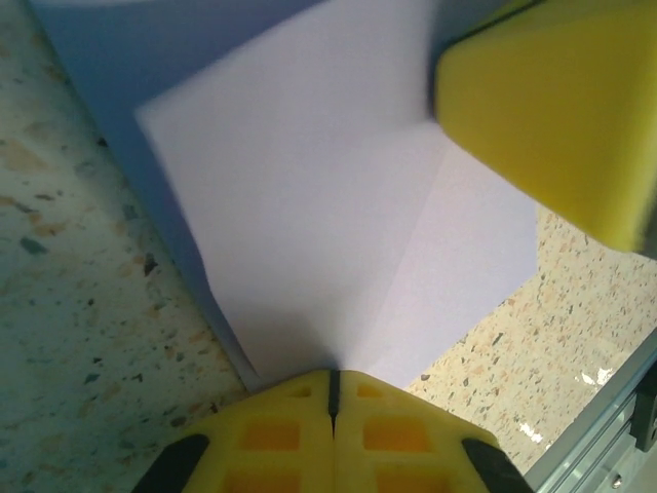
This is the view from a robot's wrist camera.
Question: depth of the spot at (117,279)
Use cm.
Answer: Around 6.1 cm.

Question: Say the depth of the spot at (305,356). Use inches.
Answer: Estimated at 3.4 in.

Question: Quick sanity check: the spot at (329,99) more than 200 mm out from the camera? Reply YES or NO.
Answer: NO

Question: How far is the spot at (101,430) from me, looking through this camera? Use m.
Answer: Around 0.067 m.

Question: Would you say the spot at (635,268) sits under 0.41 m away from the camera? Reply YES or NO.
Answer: YES

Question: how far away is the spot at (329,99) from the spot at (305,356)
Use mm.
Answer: Approximately 53 mm.

